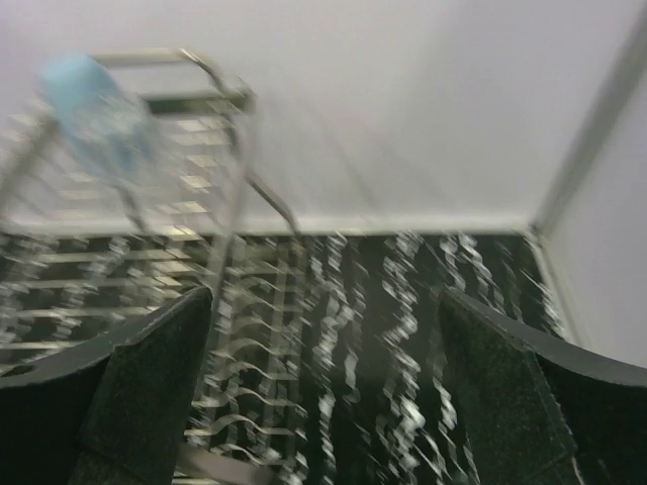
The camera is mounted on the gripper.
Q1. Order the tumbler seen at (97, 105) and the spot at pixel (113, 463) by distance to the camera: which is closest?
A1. I'd say the spot at pixel (113, 463).

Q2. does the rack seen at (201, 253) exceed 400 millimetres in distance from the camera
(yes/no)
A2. Yes

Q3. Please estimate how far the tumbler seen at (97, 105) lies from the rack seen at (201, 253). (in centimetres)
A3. Around 44.1 centimetres, point to point.

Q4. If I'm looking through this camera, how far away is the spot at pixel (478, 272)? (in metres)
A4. I'd estimate 0.726 metres.

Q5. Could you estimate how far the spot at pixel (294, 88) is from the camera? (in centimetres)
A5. 61.0 centimetres from the camera.

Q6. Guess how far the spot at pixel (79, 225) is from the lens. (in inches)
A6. Close to 33.6 inches.

